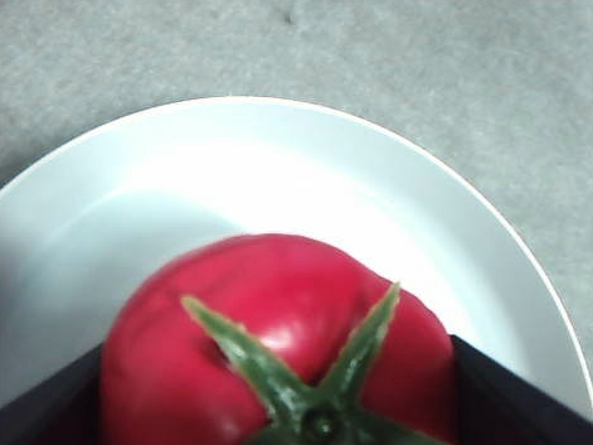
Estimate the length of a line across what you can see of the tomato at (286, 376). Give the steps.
True size ≈ 6.4 cm
Opposite edges: (101, 376), (453, 376)
Size in pixels = 453 - 101 = 352 px
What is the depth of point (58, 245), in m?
0.159
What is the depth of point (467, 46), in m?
0.232
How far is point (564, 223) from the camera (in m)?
0.214
